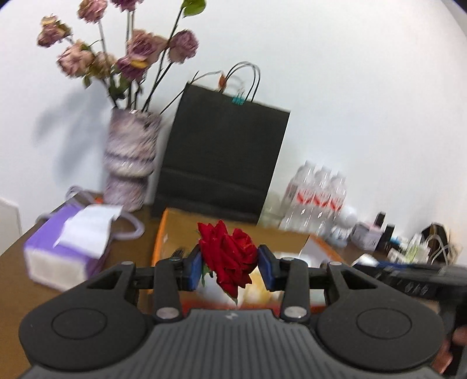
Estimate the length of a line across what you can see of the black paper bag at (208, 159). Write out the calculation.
Physical size: about 25.0 cm
Edges: (166, 148), (271, 177)
Apparent size = sqrt((271 - 166)^2 + (177 - 148)^2) = 109 px
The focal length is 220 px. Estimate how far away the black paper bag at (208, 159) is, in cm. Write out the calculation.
Distance from the camera = focal length * physical size / apparent size = 220 * 25.0 / 109 = 50.5 cm
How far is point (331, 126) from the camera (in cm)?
61.6
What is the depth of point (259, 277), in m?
0.292
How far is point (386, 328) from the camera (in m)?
0.043
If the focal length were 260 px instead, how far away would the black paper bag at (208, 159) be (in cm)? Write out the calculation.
Distance from the camera = focal length * physical size / apparent size = 260 * 25.0 / 109 = 59.6 cm
